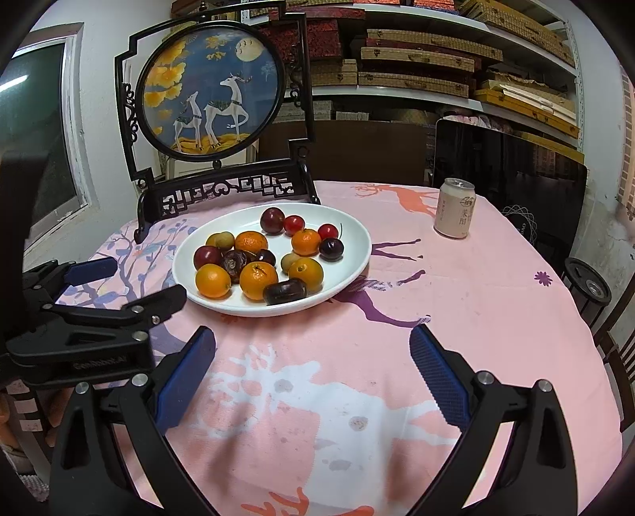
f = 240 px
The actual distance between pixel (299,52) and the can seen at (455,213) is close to 409 mm.
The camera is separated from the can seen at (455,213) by 335 mm.
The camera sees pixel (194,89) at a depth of 341 mm.
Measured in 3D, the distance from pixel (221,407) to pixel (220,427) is 18 mm.
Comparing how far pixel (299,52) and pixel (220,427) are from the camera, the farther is pixel (299,52).
